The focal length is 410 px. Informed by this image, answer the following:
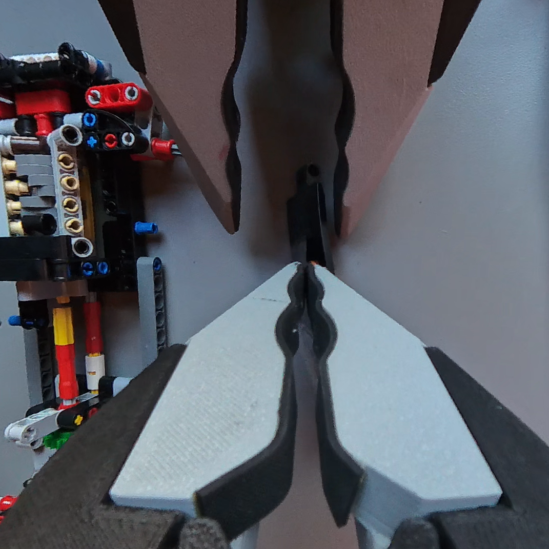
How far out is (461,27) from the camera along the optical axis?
0.105 metres

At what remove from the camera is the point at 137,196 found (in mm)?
193

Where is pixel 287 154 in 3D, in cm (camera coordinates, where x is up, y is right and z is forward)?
(4.8, 0.7, 17.4)

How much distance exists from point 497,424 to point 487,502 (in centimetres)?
1.7

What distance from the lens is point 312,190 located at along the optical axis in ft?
0.519

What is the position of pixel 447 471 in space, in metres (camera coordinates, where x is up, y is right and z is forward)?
(-0.033, 0.029, 0.064)

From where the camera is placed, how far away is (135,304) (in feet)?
0.661

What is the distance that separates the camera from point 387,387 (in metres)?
0.082

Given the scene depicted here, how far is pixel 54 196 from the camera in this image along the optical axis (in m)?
0.173

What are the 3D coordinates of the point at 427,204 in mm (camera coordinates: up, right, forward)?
(27, 60, 157)

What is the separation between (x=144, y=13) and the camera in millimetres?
107

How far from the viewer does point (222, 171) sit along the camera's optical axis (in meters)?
0.135

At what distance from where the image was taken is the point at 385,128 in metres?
0.124
